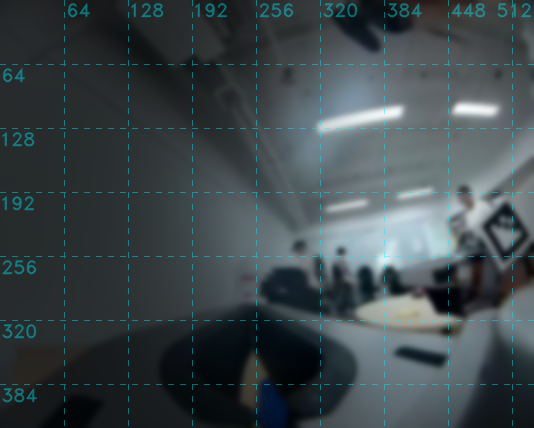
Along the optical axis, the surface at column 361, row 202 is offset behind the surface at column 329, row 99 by 204 centimeters.
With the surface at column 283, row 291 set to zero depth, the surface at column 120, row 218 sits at -42 centimeters.
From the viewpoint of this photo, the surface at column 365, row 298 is 418 centimeters away.
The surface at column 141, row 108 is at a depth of 93 centimeters.
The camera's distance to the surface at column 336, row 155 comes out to 384 centimeters.
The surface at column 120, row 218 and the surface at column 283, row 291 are 121 centimeters apart.
